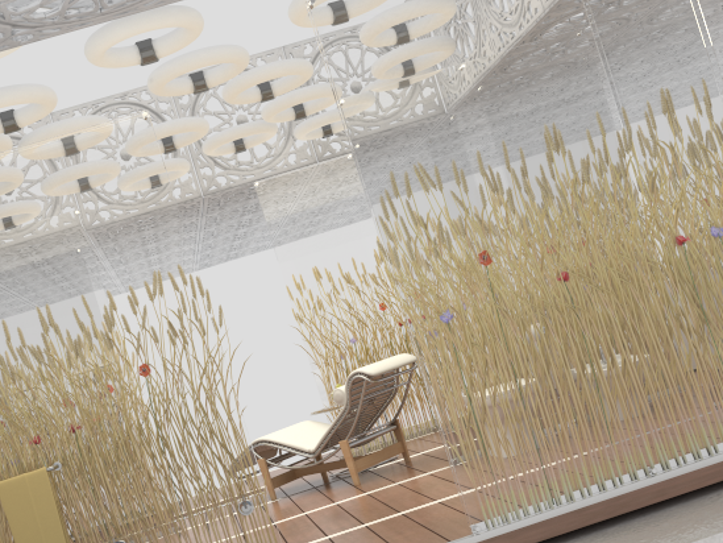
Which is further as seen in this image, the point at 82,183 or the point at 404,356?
the point at 404,356

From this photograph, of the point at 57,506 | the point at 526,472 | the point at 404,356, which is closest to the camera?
the point at 526,472

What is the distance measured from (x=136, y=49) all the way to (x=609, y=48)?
286 cm

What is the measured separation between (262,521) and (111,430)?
0.99 m

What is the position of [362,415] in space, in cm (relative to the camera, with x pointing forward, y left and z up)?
(873, -1, -108)

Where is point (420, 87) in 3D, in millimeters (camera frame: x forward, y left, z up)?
(5530, -271, 851)

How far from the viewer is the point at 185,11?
6.58 meters

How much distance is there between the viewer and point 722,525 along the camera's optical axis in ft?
16.3

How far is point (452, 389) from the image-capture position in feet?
17.8

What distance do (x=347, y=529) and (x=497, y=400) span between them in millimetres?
1637

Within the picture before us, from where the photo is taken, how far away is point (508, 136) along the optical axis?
5.57 metres

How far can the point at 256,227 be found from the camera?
1553 cm

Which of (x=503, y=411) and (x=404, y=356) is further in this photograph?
(x=404, y=356)

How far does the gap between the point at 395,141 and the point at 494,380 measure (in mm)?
1196

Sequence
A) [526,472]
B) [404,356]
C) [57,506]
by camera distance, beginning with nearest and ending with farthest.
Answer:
[526,472] < [57,506] < [404,356]

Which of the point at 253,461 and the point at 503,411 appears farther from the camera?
the point at 253,461

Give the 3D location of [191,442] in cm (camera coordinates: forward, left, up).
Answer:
(643, 95, -95)

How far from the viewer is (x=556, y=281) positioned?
218 inches

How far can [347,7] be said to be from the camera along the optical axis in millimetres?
5514

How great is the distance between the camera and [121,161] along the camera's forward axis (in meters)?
6.52

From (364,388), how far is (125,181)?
2555 millimetres

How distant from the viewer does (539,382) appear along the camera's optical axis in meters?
5.48

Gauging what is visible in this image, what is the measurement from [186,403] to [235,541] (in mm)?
812
